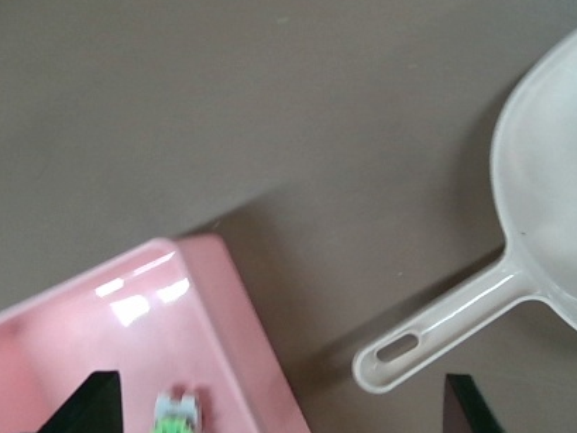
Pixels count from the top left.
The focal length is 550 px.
Check whether the camera can see a pink bin. Write 1 for yes and 0 for no. 1
Report the depth value at the spot at pixel <284, 130>. In cm, please. Digits only. 43.3
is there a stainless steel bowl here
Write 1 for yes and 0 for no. 0
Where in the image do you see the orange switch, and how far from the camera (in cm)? Not in frame
Tell me the distance from the viewpoint to the spot at pixel <33, 47>. In cm, please. Digits only. 47.4
